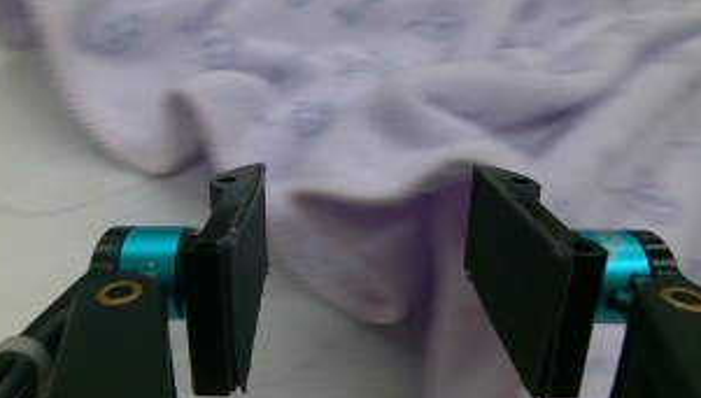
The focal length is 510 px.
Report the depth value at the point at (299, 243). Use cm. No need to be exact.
14 centimeters.
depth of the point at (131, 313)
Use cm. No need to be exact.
6 centimeters.
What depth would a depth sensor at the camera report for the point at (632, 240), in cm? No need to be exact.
8 centimeters.
